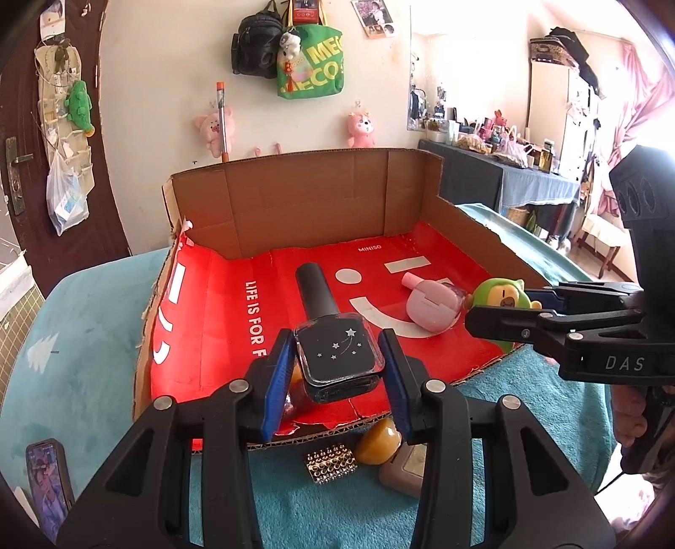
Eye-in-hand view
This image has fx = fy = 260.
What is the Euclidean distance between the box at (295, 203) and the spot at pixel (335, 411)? 0.251 m
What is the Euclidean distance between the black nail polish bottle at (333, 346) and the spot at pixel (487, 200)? 1.243 m
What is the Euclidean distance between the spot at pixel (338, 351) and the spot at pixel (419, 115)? 1.685 m
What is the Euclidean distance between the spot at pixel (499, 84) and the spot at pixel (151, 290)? 2.377 m
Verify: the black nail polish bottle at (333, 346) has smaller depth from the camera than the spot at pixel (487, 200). yes
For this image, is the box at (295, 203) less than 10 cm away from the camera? no
